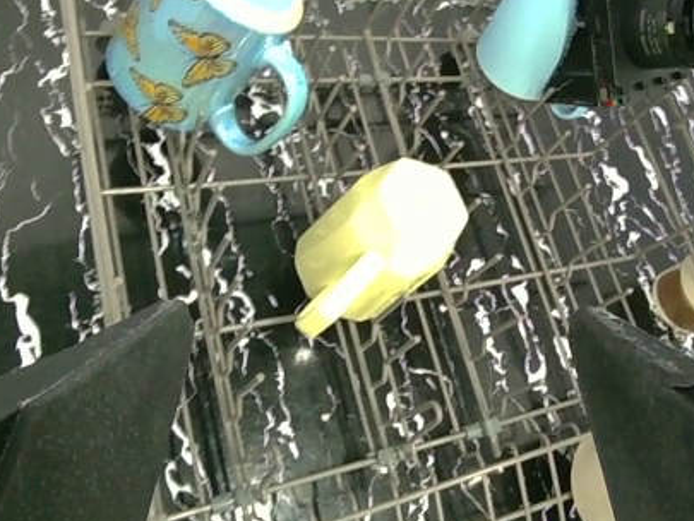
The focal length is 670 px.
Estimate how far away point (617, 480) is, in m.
0.12
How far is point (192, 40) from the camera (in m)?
0.39
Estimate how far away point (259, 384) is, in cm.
48.2
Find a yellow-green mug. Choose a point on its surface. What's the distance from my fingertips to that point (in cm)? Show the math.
Where the fingertips would meet: at (381, 323), depth: about 14.9 cm
Yellow-green mug: at (377, 239), depth: about 40.1 cm
Ahead = object depth - fingertip depth = 40.1 - 14.9 = 25.2 cm
Right of the fingertips: about -0.5 cm
Down from the fingertips: about -1.7 cm
Total distance = sqrt(ahead^2 + right^2 + down^2) = sqrt(25.2^2 + (-0.5)^2 + (-1.7)^2) = 25.3 cm
